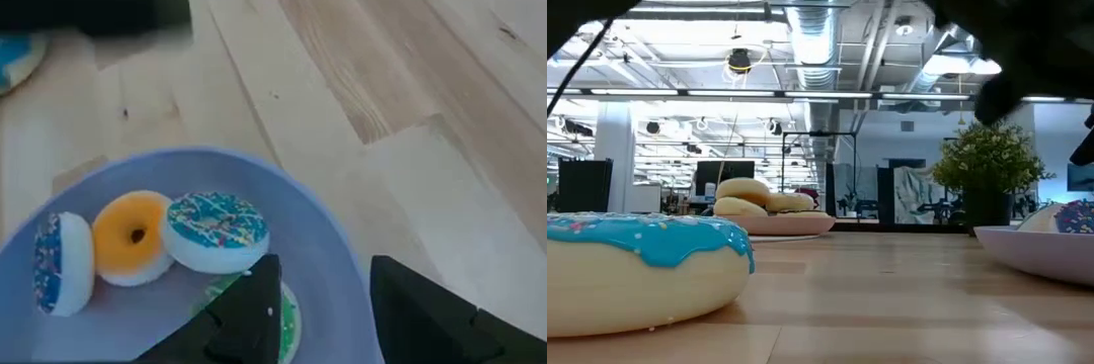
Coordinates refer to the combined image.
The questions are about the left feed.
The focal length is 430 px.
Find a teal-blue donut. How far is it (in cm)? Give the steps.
Location: (214, 228)
Edge pixels: (163, 233), (268, 233)
Apparent size = 268 - 163 = 105 px
True size: about 4.5 cm
Distance from the camera = focal length * true size / apparent size = 430 * 4.5 / 105 = 18.4 cm
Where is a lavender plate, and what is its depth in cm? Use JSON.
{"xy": [310, 248], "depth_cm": 19.2}
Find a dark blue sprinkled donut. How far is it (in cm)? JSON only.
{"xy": [49, 264], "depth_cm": 19.1}
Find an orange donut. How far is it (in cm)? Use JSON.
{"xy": [133, 237], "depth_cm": 21.2}
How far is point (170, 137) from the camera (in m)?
0.257
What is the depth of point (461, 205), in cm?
20.0
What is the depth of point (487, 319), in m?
0.071
